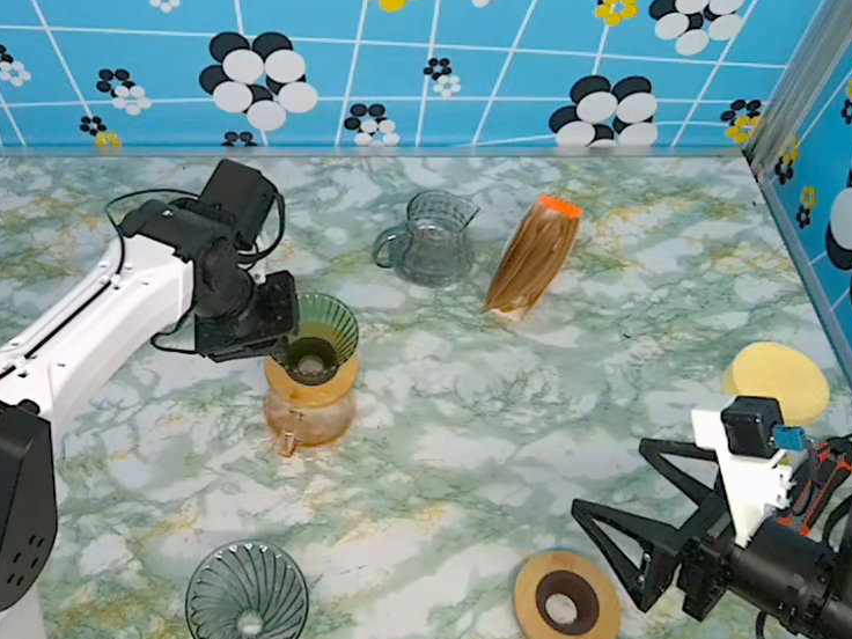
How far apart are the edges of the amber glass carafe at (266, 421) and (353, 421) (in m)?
0.098
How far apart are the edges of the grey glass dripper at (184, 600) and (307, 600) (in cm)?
11.1
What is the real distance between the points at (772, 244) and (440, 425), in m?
0.531
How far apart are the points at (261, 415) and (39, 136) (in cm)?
55.4
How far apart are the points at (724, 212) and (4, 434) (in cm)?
102.4
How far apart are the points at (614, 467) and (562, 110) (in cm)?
52.2
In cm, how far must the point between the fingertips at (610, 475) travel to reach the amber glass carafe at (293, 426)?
39.8
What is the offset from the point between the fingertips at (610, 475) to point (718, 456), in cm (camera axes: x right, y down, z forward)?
3.5, -4.0, -9.6
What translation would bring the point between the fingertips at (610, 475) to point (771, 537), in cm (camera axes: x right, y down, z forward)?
7.1, 1.4, -9.3
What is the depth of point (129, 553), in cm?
87.6
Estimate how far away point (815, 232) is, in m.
1.153
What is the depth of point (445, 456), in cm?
93.8
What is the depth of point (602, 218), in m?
1.153
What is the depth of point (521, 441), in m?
0.951
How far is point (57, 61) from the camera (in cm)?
115.2
